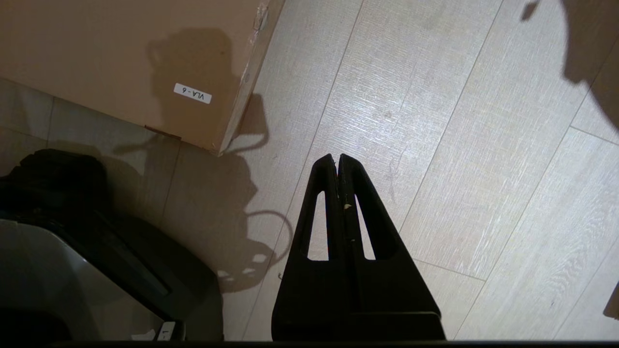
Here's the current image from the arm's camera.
The depth offset of the spot at 593,265 relative to the label at 193,93 is 24 cm.
The depth offset of the spot at 398,113 relative to the spot at 101,101 is 15 cm.
The depth offset of the spot at 499,298 relative to the spot at 288,53 is 12 cm.
In camera coordinates, the spot at 70,111 has a depth of 47 cm.
Relative to the camera, the spot at 215,205 sits at a depth of 52 cm.
The spot at 215,205 lies at a distance from the label at 193,93 of about 24 cm.
